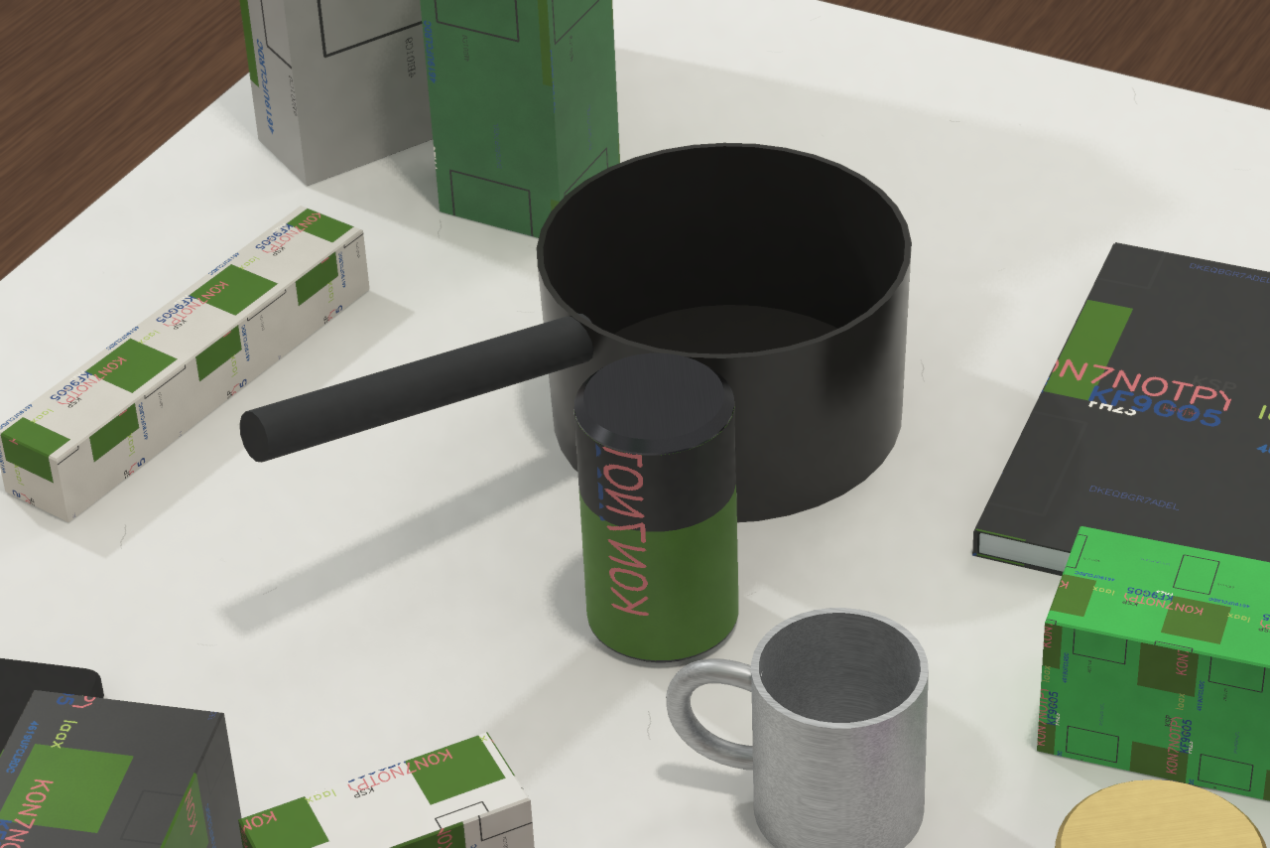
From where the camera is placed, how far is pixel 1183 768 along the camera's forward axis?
122.8 centimetres

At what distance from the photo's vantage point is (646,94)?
65.33 inches

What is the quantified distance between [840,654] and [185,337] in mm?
389

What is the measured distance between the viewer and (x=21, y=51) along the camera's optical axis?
2919 millimetres

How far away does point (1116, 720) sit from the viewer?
1.225 metres

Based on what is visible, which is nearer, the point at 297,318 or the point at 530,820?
the point at 530,820

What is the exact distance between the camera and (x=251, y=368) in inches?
57.67

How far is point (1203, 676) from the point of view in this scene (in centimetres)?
119.5

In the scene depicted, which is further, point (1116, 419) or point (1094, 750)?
point (1116, 419)

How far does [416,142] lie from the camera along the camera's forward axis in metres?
1.626

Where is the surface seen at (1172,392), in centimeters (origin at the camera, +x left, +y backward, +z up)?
(-24.9, -141.1, 1.4)

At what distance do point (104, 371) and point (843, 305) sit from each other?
353mm

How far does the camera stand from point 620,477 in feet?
4.059

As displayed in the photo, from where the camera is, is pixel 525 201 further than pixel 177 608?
Yes

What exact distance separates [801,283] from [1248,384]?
0.220 m

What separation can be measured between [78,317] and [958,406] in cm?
44.0

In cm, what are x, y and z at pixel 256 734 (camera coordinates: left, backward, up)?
(15.9, -127.6, -13.0)
